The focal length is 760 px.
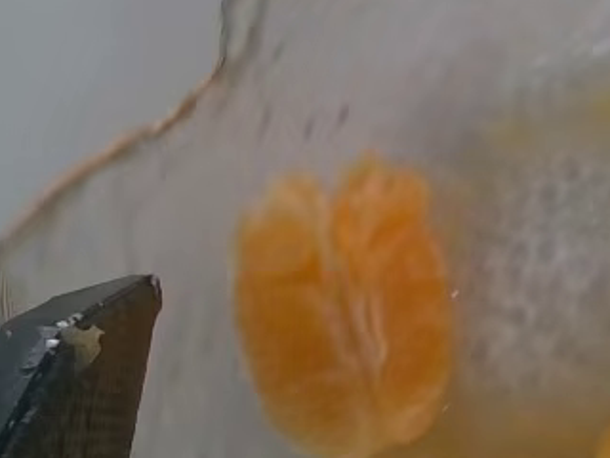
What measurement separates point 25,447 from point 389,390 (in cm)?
9.8

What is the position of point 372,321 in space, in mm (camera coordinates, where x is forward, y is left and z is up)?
(153, -14, -19)

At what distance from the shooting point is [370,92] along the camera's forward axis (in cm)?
17.3

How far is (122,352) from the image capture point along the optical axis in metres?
0.088

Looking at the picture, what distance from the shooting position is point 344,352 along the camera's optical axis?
0.153 metres

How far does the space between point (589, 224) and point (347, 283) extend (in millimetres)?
53

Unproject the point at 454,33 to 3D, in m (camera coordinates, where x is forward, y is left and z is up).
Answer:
(0.165, -0.033, 0.043)

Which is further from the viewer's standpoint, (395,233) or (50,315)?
(395,233)

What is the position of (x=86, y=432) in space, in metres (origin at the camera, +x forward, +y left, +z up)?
(0.075, 0.022, -0.020)

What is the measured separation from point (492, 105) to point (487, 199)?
0.020 meters

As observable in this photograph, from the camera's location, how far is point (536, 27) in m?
0.154

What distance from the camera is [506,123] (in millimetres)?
162

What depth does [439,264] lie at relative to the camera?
0.161 metres

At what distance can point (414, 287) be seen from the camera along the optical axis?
0.515 ft

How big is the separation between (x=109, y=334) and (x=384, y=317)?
0.080 m

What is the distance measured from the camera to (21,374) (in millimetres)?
69

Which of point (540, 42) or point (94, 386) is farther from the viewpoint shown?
point (540, 42)

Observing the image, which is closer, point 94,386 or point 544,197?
point 94,386

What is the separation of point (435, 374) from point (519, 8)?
0.078 m

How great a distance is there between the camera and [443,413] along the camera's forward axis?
0.161 m

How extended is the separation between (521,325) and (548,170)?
0.034 meters
